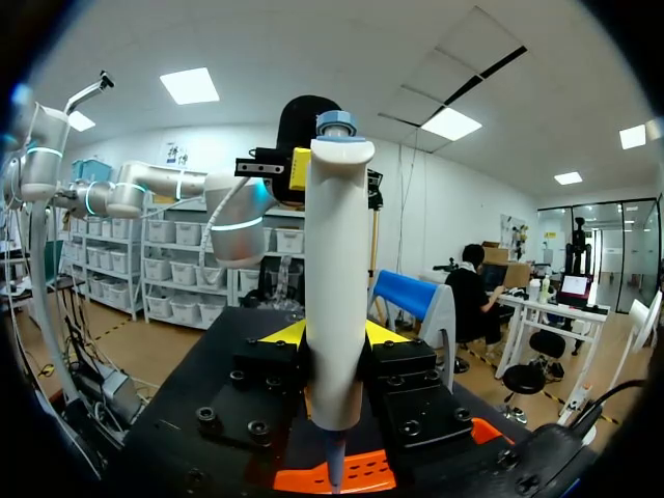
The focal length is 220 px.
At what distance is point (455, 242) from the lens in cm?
315.6

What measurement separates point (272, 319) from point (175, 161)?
277.4cm

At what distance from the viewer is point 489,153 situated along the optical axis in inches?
101.82

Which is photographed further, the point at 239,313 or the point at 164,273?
the point at 164,273

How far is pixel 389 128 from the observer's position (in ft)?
8.323

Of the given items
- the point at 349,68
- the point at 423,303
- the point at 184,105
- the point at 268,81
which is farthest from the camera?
the point at 184,105

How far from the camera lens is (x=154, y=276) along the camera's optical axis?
174.2 cm

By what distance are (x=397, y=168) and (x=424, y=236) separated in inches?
41.40

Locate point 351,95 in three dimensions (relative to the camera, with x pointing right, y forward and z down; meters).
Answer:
(0.154, 1.919, -1.529)

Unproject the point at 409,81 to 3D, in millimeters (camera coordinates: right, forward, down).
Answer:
(676, 1547, -1493)

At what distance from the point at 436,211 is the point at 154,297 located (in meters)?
3.935

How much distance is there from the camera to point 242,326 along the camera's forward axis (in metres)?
0.725

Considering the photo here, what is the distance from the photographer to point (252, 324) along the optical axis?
2.495 ft

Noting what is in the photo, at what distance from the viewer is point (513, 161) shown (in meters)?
2.580

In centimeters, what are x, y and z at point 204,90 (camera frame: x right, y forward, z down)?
(-141.1, 160.7, -162.6)

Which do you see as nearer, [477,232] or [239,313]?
[239,313]

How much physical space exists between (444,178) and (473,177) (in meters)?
0.775

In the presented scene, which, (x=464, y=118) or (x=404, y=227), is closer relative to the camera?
(x=464, y=118)

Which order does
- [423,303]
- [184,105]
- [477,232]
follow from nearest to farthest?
[423,303]
[184,105]
[477,232]

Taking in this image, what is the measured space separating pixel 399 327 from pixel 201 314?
95.94 inches

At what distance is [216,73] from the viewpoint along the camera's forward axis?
1385 mm

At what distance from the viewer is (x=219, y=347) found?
0.533 m

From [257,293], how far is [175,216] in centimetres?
161.3
